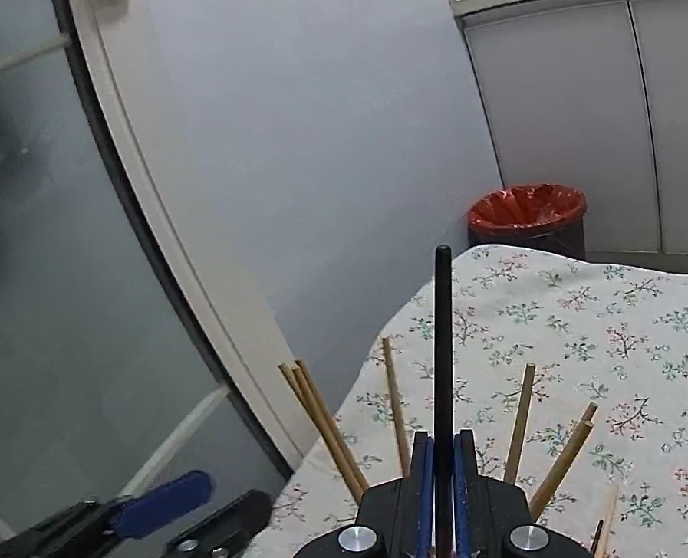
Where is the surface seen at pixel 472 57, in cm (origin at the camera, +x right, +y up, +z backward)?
(28.4, 54.8, -103.3)

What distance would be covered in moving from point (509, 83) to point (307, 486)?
97.6 cm

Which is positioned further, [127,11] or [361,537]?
[127,11]

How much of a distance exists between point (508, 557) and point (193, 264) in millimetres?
396

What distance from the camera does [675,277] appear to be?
0.51m

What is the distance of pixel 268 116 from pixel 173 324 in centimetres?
34.4

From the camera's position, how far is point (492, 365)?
0.52 metres

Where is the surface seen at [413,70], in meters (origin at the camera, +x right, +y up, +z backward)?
(0.121, 0.420, -0.878)

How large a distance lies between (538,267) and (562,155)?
54.7cm

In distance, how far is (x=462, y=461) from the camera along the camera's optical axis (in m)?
0.10

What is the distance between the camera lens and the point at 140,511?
0.627 ft

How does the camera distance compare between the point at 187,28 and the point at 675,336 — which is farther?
the point at 187,28

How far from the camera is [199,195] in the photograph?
422mm

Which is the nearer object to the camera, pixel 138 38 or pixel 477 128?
pixel 138 38

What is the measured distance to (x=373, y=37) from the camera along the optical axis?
78.8 centimetres

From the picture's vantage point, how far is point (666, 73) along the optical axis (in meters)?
0.76

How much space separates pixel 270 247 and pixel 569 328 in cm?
40.5

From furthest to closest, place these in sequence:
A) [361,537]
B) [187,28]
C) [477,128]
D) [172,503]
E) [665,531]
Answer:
[477,128], [187,28], [665,531], [172,503], [361,537]

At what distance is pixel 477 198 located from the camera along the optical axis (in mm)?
1069

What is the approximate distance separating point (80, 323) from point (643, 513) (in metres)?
0.49

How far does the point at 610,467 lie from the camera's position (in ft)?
1.10

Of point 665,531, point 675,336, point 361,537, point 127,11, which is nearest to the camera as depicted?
point 361,537

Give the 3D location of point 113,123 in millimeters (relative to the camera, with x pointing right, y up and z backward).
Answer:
(-200, 133, -353)
